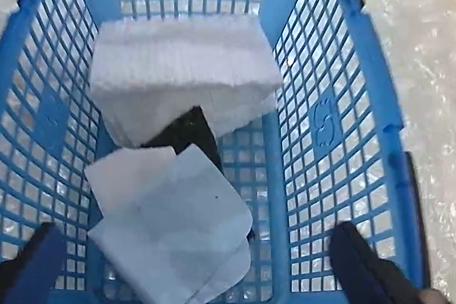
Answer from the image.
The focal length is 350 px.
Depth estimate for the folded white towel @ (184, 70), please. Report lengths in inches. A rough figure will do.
8 in

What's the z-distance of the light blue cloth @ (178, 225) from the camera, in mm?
191 mm

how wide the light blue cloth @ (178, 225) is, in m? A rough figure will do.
0.08 m

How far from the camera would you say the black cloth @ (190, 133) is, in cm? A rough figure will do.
23 cm

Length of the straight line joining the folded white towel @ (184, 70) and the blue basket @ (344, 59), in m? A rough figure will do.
0.10 m

